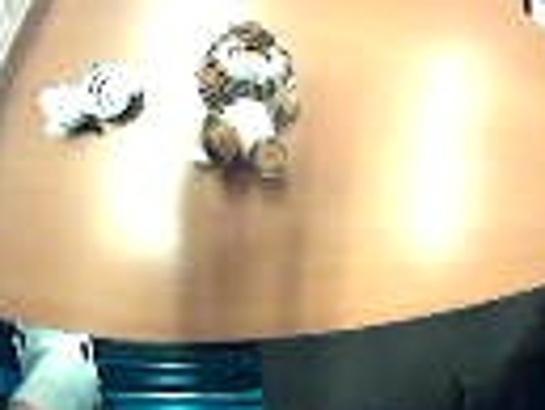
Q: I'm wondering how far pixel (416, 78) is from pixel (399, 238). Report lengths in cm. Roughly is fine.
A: Approximately 25 cm.
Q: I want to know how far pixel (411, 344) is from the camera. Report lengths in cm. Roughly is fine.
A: It's about 135 cm away.
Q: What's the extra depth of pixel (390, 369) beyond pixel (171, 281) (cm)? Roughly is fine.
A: The gap is 94 cm.
